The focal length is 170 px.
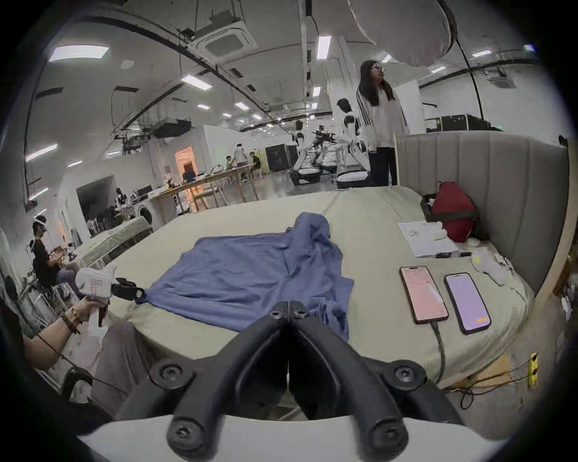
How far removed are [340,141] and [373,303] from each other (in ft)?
7.97

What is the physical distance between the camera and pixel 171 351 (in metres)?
0.24

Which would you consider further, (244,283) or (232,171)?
(232,171)

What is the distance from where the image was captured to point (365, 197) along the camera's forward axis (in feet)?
2.90

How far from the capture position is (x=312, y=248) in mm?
490

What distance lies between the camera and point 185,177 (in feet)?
8.07

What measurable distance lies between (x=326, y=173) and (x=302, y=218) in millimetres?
4467

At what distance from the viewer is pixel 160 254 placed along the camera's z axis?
2.295 feet

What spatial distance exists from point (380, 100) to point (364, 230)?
4.241 ft

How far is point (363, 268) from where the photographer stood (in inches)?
15.48

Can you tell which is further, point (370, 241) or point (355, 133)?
point (355, 133)

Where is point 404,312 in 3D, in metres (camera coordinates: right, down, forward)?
(0.220, 0.156, 0.252)

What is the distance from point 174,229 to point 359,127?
2646 millimetres

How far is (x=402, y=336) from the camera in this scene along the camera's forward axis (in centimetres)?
21.3

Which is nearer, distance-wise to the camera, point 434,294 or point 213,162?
point 434,294

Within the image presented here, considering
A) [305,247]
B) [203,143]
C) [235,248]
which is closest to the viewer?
[305,247]

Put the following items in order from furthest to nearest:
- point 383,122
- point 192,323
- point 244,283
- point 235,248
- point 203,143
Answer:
1. point 203,143
2. point 383,122
3. point 235,248
4. point 244,283
5. point 192,323

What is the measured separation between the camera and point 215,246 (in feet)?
2.15

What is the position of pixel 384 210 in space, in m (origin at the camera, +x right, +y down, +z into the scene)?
(0.418, -0.091, 0.670)

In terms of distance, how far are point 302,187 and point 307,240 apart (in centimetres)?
340.4

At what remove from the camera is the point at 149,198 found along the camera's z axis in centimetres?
216.8

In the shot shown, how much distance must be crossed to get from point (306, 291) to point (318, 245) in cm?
16.9

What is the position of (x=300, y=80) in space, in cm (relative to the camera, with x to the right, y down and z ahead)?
(48.4, -655.2, 550.5)
